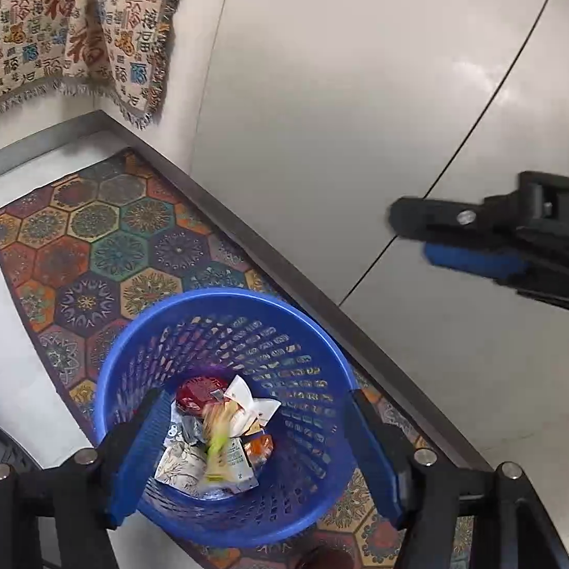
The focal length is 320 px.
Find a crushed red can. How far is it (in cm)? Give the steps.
Location: (195, 392)
Edge pixels: (184, 381), (213, 402)
Size in the image = √((213 − 184)² + (402 − 381)²) = 36 px
True size ≈ 5.2 cm
Distance from the camera = focal length × true size / size in the image = 320 × 5.2 / 36 = 46.2 cm
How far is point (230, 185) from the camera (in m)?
0.57
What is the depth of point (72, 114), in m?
0.69
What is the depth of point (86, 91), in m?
0.58
